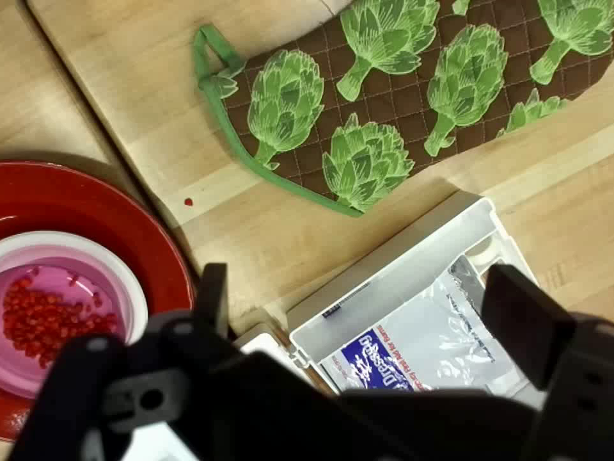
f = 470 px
Is the spot at pixel (50,116) less than 8 inches away from where the picture was taken? True or false? -> False
which of the spot at pixel (228,351) and the spot at pixel (137,260) does the camera see from farther away -> The spot at pixel (137,260)
What is the depth value of the spot at pixel (208,175)? -> 15.1 inches
How far does the spot at pixel (345,356) lie from the point of view of this shot? -> 16.4 inches
What's the depth of the spot at pixel (492,366) in this frame? -> 17.4 inches
Report the depth value at the spot at pixel (252,278). -> 16.4 inches
